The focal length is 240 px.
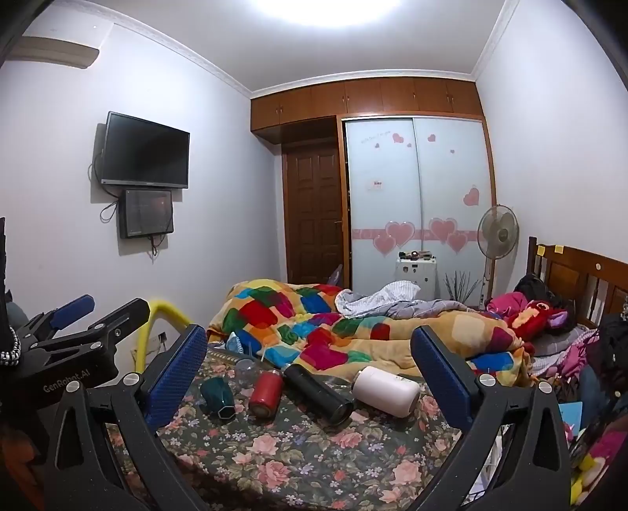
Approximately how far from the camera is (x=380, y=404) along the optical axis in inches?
16.64

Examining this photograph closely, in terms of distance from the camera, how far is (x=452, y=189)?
6.426 ft

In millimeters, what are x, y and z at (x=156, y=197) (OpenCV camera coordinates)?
(-960, -396, 1304)

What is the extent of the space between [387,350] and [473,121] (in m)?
2.413

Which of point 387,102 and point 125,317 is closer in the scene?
point 125,317

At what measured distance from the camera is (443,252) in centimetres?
207.9

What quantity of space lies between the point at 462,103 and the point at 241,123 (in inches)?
94.16

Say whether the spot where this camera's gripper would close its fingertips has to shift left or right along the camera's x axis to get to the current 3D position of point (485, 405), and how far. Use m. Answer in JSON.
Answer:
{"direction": "right", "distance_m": 0.058}

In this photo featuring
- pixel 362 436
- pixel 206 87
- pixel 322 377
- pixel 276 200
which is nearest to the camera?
pixel 362 436

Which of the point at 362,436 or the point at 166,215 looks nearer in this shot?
the point at 362,436

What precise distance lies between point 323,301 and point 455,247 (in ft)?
5.141

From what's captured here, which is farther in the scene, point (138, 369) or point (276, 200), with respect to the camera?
point (276, 200)

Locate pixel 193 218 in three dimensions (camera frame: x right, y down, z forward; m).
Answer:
(-0.893, -0.326, 1.759)

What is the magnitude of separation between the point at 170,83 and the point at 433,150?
239.8 cm

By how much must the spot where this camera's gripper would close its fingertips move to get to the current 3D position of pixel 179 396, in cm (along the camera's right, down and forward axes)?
(-5.5, 2.1, -4.9)

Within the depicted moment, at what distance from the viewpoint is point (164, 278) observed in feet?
4.876

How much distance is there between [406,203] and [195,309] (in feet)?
6.905

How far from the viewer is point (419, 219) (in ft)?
6.979

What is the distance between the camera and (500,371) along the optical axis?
52.7cm

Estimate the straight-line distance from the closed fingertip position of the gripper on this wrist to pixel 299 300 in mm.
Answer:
1164

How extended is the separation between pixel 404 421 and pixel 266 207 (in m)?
2.830

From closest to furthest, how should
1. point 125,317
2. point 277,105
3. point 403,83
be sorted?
1. point 125,317
2. point 403,83
3. point 277,105

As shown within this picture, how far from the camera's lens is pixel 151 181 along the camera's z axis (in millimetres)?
1254

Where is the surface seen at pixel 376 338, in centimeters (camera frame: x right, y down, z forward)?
(29.0, 32.2, 93.2)

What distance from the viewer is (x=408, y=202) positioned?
84.22 inches

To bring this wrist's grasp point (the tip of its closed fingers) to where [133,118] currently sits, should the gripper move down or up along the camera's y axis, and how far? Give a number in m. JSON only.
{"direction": "up", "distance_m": 0.901}

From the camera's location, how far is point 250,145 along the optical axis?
252.6 cm
